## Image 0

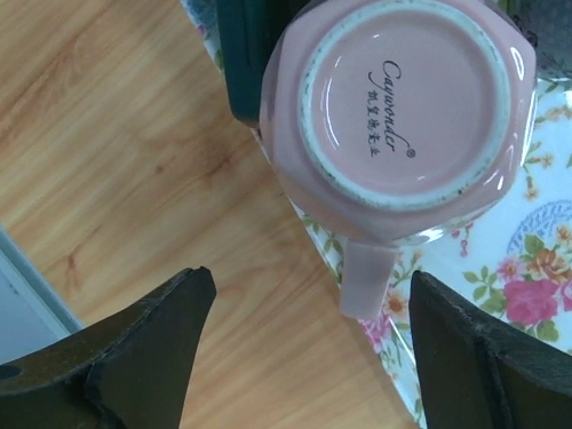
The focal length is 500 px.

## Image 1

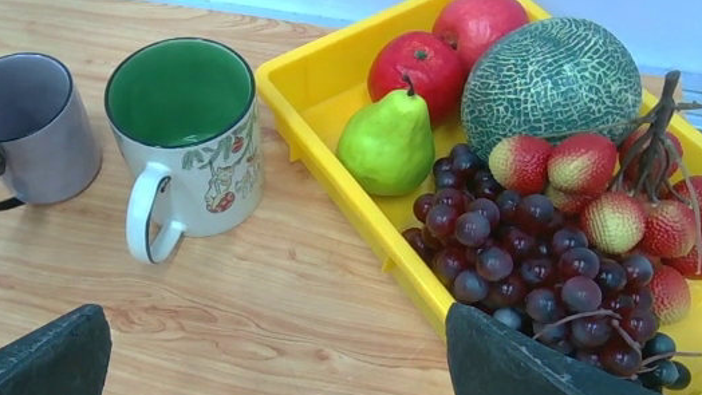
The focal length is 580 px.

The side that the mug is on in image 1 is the left.
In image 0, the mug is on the right.
